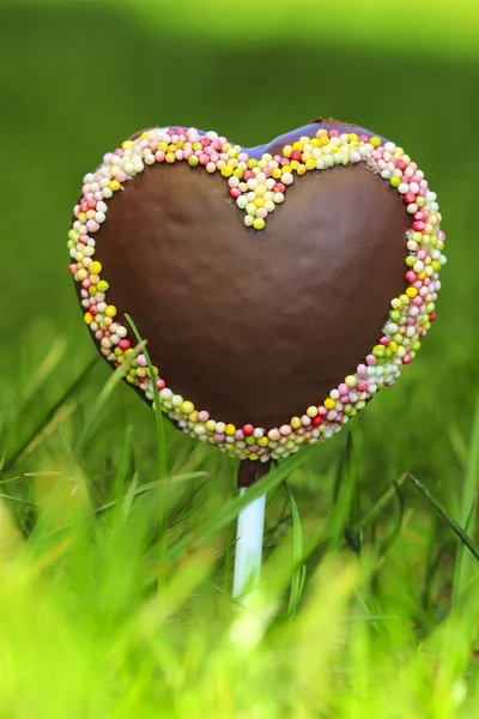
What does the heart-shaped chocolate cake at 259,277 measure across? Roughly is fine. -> 7 cm
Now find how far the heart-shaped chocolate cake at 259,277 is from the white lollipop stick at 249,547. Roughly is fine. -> 5 cm
